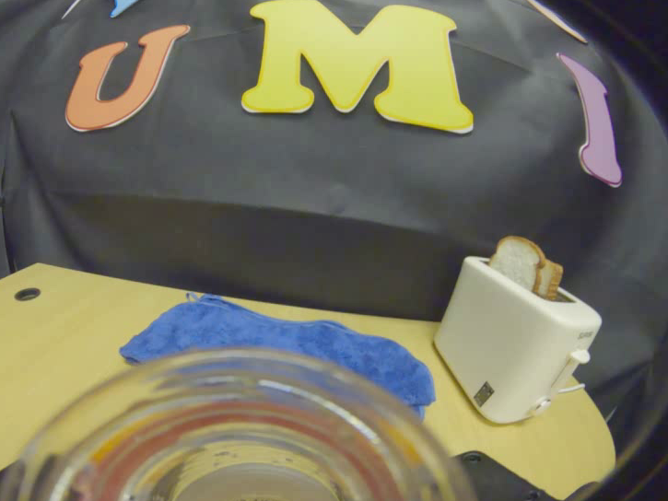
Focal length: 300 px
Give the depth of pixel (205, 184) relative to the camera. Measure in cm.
approx. 47.4 centimeters
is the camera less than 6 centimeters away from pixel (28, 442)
no
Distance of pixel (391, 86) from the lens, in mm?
approx. 435 millimeters
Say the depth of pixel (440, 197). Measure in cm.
approx. 48.0 centimeters
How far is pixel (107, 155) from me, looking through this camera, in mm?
approx. 421 millimeters
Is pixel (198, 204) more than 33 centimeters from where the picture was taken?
yes
